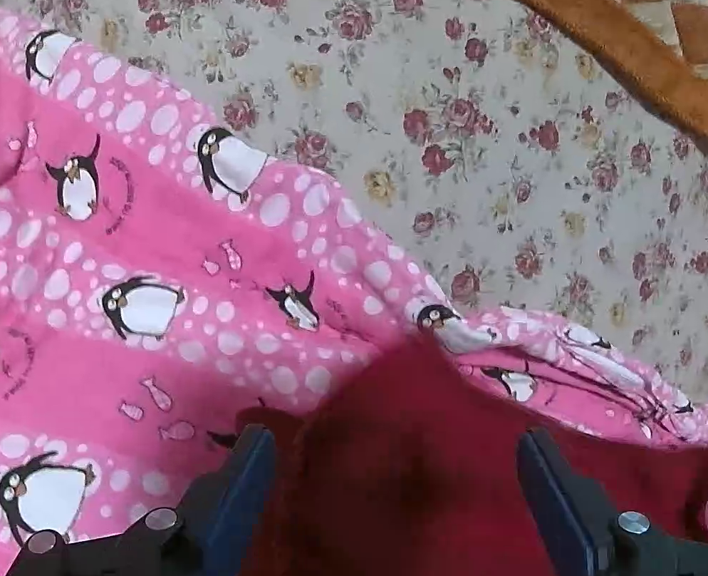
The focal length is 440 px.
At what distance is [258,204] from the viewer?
286 mm

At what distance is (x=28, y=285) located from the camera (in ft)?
0.736

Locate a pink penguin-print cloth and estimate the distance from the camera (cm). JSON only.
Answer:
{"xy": [45, 262], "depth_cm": 23.6}

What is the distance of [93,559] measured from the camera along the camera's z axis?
0.207ft

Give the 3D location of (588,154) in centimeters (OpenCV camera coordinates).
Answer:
(20.4, -12.4, 33.8)

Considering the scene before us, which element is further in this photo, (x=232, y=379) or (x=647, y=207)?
(x=647, y=207)

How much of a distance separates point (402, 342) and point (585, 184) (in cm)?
21.9

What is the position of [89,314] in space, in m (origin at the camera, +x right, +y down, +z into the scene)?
(-0.171, 0.013, 0.246)

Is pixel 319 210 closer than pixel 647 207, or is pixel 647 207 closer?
pixel 319 210

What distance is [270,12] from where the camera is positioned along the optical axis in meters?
0.298

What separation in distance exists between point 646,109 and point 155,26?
0.442 m

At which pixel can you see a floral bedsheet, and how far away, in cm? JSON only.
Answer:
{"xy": [472, 112], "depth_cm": 31.5}

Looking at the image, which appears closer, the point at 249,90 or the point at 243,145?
the point at 243,145

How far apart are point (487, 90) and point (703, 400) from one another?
0.458 metres

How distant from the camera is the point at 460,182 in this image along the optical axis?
0.326 m

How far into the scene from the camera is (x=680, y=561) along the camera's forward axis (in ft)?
0.176

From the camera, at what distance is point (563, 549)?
71mm

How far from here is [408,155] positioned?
1.052 feet

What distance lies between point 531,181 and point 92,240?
1.106 ft
